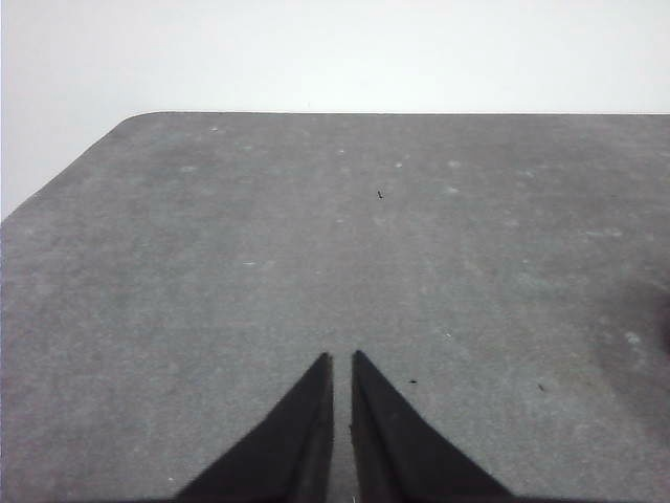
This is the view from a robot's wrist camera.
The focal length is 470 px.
Question: What's the extra depth of point (x=327, y=134) beyond point (x=184, y=439)? Answer in a sentence.
Answer: The depth gap between point (x=184, y=439) and the farther point (x=327, y=134) is 39.4 centimetres.

Question: Please tell me whether point (x=133, y=111) or point (x=616, y=253) is farther from the camera. Answer in a sentence.
Answer: As for point (x=133, y=111) and point (x=616, y=253), the farther away is point (x=133, y=111).

Question: Tell me the distance from the viewpoint to point (x=261, y=114). Tell me briefly.
Answer: The camera is separated from point (x=261, y=114) by 70.4 centimetres.

Question: Can you tell if point (x=375, y=223) is more than 100 centimetres away from the camera?
Answer: no

Question: How far are point (x=375, y=223) and point (x=616, y=253) from each other? Tell me briefly.
Answer: Going straight from point (x=375, y=223) to point (x=616, y=253) covers 20.0 centimetres.

Question: Quick check: how far is point (x=327, y=134) from point (x=261, y=114)? Tell me briefly.
Answer: From point (x=327, y=134) to point (x=261, y=114) it is 13.1 centimetres.

Question: How far is point (x=184, y=439) to point (x=133, y=111)? Answer in a sentence.
Answer: Point (x=133, y=111) lies at a distance from point (x=184, y=439) of about 59.4 centimetres.

Question: i need the depth for point (x=220, y=258)
Tell me briefly.
Answer: The picture puts point (x=220, y=258) at a depth of 37.9 centimetres.

